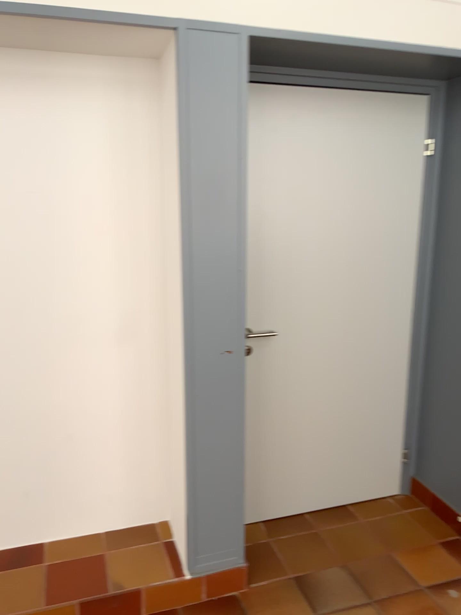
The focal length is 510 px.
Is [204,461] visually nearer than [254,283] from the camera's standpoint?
Yes

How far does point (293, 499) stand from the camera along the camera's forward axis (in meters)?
2.66

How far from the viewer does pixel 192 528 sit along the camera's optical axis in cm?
204

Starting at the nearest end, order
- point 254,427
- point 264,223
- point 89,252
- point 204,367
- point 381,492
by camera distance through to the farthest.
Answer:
point 204,367
point 89,252
point 264,223
point 254,427
point 381,492

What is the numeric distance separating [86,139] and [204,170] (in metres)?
0.56

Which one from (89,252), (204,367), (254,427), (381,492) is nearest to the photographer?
(204,367)

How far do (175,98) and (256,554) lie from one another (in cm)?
198

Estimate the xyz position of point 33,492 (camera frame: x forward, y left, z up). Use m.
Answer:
(2.22, 0.85, -0.84)

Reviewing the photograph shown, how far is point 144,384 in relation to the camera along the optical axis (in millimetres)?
2289

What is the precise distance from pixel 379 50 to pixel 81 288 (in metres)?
1.50

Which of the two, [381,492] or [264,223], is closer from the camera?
[264,223]

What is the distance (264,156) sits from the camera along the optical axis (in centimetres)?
227

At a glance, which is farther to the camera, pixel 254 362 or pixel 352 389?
pixel 352 389

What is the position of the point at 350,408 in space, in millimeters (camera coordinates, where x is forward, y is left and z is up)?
(2676, -637, -566)

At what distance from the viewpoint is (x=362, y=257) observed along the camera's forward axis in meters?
2.52

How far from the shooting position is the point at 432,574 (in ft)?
7.34

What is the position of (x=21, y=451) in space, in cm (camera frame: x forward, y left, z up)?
(217, 89, -64)

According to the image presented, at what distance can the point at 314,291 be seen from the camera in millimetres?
2475

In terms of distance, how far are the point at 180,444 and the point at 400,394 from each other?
4.42 ft

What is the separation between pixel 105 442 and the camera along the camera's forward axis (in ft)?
7.50

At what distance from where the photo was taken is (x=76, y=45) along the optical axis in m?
1.82

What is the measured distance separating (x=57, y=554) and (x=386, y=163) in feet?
7.58

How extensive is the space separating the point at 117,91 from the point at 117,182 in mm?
354
